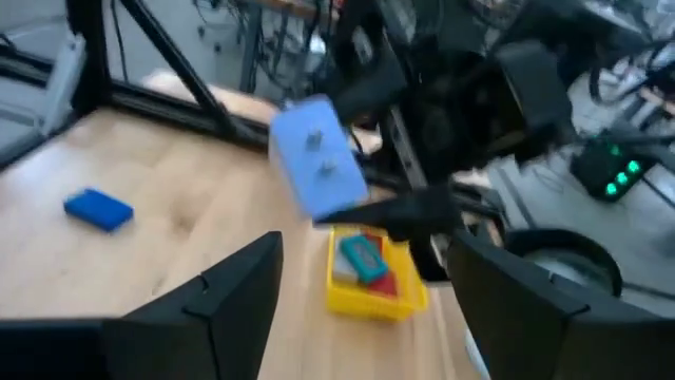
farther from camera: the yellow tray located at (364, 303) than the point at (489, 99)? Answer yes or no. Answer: yes
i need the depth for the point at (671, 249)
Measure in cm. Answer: It's 261.0 cm away.
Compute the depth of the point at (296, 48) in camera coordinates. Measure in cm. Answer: It's about 297.1 cm away.
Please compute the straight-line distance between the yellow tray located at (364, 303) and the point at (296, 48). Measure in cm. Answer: Around 295.1 cm, point to point.
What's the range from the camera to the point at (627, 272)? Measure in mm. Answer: Roughly 2194 mm from the viewpoint.
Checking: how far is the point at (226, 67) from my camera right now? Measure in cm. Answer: 271.1 cm.
